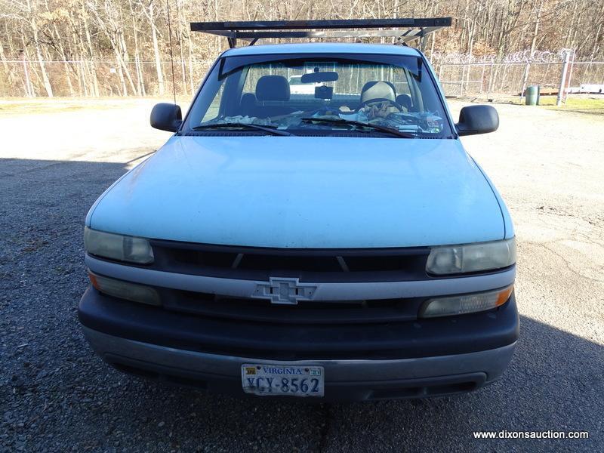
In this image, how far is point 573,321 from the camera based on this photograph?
326 centimetres

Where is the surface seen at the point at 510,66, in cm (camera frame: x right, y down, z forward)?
(1535, -1178, 3231)

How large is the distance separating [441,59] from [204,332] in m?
33.1

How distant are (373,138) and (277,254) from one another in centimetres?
133

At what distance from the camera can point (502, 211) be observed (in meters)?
1.98

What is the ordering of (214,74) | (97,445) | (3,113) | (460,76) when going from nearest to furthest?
(97,445) → (214,74) → (3,113) → (460,76)

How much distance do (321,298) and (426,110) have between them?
192 cm

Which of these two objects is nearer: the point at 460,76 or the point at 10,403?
the point at 10,403

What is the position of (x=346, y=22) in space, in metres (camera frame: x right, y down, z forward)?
(0.38, -1.74, 3.73)

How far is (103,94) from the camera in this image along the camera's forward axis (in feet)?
116

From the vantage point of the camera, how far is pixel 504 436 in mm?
2227

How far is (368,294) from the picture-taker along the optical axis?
1801 millimetres

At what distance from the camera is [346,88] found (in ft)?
11.2

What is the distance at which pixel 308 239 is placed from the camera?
1775 millimetres

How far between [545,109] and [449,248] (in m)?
20.6

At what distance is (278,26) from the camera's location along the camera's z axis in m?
3.75

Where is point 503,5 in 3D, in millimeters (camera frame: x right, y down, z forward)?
(21366, -23451, 46500)

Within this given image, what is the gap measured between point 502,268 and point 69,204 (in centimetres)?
581

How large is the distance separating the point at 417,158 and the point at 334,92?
124 centimetres

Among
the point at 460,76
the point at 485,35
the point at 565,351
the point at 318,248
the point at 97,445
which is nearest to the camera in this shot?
the point at 318,248

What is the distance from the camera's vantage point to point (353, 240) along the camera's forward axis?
1779mm

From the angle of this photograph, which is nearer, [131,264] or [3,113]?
[131,264]

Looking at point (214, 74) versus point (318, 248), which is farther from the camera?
point (214, 74)
